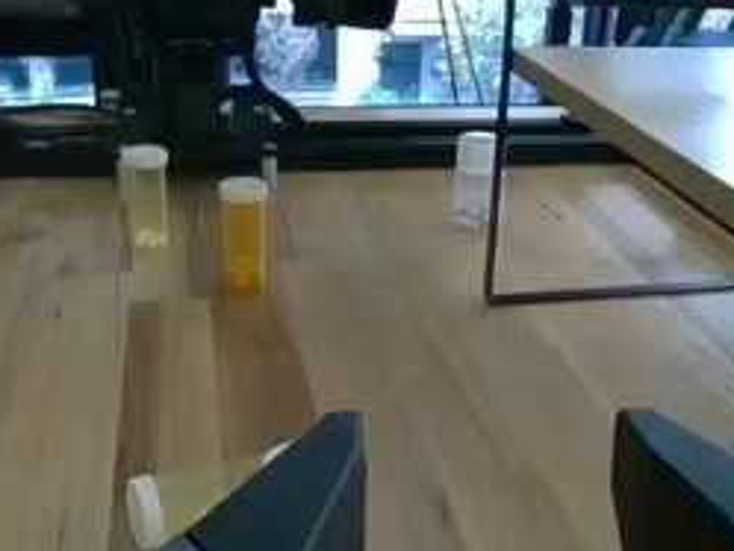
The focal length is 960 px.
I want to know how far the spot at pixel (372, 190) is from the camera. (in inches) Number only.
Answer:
28.3
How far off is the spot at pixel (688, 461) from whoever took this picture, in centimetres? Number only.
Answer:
8.8
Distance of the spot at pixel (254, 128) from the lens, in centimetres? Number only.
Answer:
74.6
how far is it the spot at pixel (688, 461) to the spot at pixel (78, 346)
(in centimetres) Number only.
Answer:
43.7
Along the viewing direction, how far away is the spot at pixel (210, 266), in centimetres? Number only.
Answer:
58.1
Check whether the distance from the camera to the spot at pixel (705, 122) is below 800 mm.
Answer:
yes
